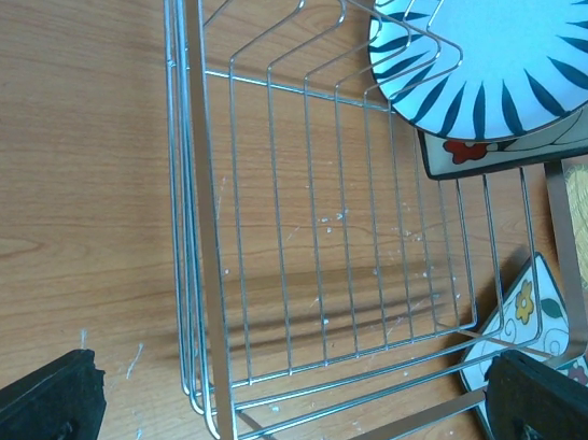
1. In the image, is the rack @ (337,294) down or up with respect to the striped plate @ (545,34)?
Down.
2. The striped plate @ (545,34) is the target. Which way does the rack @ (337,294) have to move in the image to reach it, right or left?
Right.
